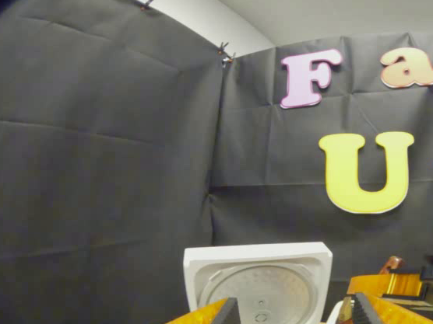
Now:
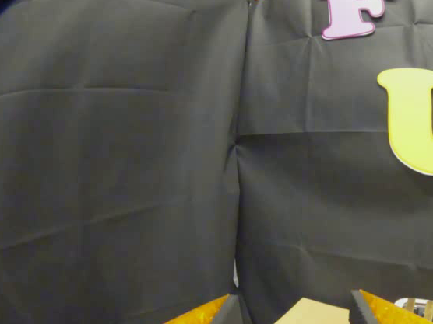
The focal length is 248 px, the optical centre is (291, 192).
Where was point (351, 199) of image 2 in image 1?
[300, 234]
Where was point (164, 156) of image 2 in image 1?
[156, 198]
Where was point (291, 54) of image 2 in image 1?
[256, 119]
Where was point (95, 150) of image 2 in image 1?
[104, 187]
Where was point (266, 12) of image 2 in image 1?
[238, 77]
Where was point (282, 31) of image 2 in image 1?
[249, 97]
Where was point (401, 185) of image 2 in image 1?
[338, 221]
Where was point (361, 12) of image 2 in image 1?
[312, 83]
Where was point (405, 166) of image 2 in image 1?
[339, 208]
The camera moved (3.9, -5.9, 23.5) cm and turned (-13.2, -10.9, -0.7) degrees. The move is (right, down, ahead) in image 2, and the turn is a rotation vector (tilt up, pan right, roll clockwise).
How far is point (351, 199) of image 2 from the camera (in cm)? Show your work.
Match in image 1: (300, 234)
Lens distortion: too large to triangulate
Depth by eye ≈ 73.2 cm
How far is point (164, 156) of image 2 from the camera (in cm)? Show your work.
Match in image 1: (156, 198)
Lens distortion: too large to triangulate
Depth by eye ≈ 67.9 cm
